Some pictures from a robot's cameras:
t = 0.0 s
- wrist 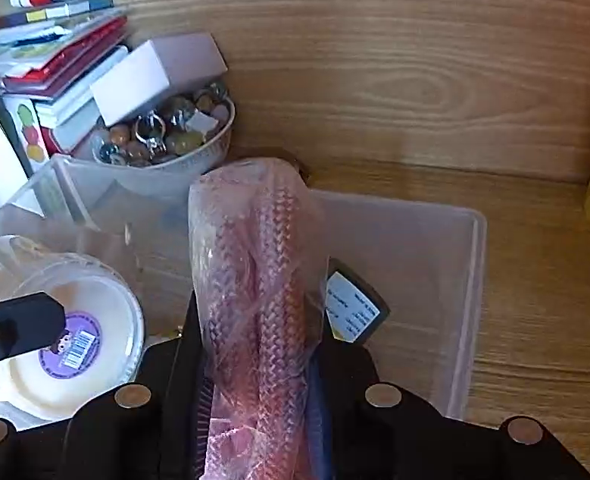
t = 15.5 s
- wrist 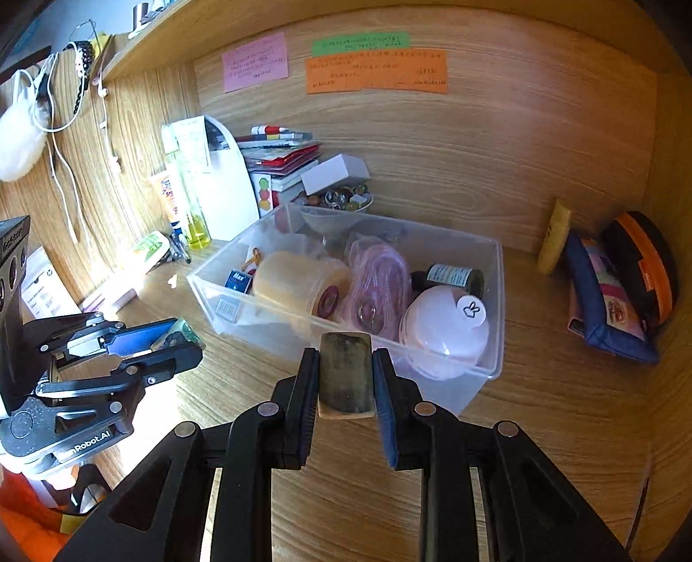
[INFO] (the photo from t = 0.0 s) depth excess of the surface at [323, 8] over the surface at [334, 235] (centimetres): 5.3
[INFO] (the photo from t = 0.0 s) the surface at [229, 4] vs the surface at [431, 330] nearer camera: surface at [431, 330]
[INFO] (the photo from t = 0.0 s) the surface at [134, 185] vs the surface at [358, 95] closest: surface at [134, 185]
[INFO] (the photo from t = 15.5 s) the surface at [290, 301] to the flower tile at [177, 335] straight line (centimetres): 8.4
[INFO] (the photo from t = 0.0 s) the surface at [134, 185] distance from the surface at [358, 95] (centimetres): 16.6
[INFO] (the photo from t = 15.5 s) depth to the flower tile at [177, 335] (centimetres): 15.3
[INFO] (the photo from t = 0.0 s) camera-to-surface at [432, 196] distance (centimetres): 31.3
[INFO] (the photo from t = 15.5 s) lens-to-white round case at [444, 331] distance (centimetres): 15.4
